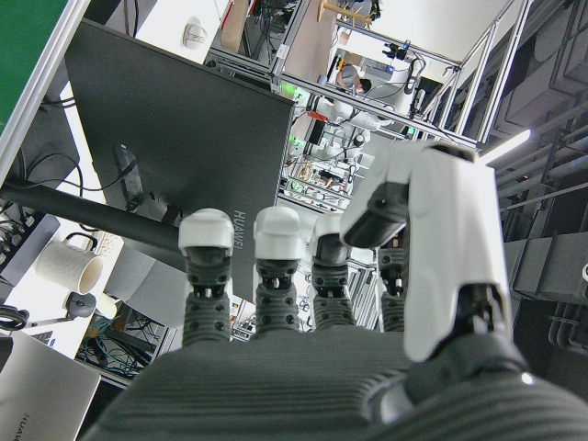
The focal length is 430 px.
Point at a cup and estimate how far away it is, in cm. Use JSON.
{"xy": [72, 266], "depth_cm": 82.3}
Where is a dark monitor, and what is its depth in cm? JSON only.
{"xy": [205, 133], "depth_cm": 56.0}
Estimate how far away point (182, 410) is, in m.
0.14
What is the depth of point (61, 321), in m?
0.98
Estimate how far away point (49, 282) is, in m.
0.89
